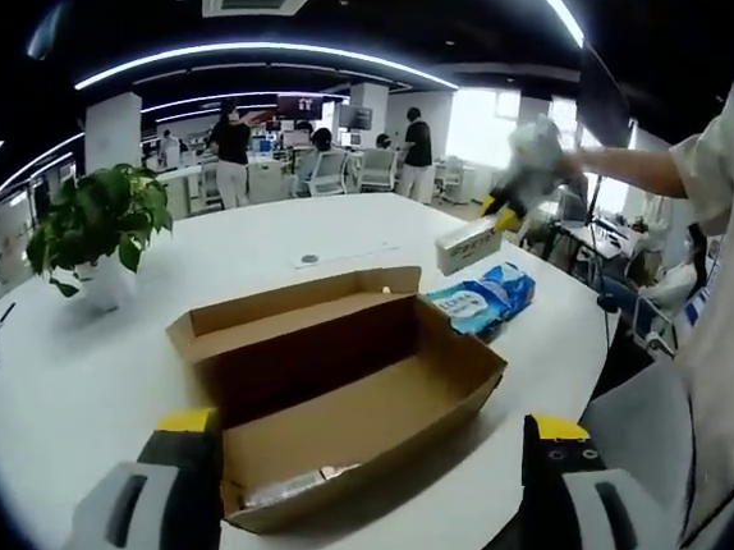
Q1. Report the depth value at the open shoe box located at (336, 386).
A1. about 31 centimeters

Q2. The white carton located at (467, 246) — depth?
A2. about 39 centimeters

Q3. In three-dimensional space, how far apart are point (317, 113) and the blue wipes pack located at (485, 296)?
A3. about 329 centimeters

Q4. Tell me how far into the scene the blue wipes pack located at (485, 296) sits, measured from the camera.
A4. about 46 centimeters

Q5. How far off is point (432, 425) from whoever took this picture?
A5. about 19 centimeters

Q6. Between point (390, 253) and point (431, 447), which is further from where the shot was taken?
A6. point (390, 253)

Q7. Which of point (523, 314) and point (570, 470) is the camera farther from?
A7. point (523, 314)

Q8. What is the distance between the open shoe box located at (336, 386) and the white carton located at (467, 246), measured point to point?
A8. about 27 centimeters

